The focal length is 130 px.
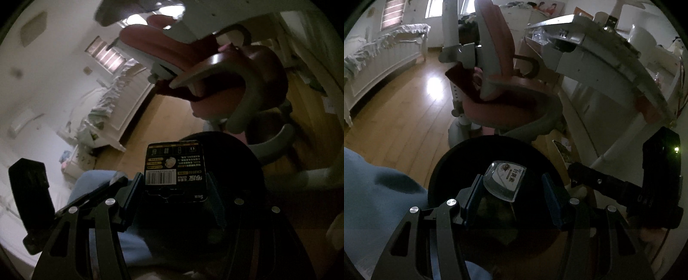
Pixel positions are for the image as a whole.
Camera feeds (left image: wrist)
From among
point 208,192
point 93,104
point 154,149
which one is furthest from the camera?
point 93,104

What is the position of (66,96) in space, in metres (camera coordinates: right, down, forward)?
(-2.956, -1.325, 2.642)

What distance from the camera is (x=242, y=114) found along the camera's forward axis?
0.961 ft

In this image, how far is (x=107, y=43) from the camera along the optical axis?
285.1 centimetres

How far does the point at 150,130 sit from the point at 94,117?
79.3 centimetres

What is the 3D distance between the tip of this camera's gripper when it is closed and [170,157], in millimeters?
23

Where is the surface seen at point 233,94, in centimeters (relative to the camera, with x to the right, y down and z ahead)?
(17.0, -13.9, 32.8)

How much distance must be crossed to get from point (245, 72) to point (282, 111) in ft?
1.895

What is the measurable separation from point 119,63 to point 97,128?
3083 mm

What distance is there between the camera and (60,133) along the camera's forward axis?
99.60 inches

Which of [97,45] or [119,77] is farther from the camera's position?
[97,45]

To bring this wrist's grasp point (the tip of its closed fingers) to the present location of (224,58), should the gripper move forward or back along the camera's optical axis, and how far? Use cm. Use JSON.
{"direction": "forward", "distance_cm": 7.8}

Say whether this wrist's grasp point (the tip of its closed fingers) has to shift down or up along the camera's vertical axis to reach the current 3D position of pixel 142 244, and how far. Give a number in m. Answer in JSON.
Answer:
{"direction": "down", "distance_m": 0.173}

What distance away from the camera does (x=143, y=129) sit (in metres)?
1.772

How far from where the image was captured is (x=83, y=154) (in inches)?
99.03

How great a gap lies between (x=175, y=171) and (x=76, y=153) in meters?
3.090

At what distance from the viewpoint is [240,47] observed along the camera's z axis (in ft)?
1.583

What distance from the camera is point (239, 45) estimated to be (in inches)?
19.19

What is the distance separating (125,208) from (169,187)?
0.047m

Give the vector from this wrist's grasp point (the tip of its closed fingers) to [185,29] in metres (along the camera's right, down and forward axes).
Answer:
(0.020, -0.228, 0.033)

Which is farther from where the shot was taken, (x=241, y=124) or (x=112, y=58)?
(x=112, y=58)

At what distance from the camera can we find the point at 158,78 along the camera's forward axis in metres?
0.558

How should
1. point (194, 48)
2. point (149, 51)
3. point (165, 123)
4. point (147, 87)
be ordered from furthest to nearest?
point (147, 87), point (165, 123), point (194, 48), point (149, 51)

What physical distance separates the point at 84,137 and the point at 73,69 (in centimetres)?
229.1

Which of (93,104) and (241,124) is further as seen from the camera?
(93,104)

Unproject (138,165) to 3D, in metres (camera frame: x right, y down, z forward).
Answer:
(-0.358, 0.223, 1.356)

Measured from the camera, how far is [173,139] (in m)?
1.202
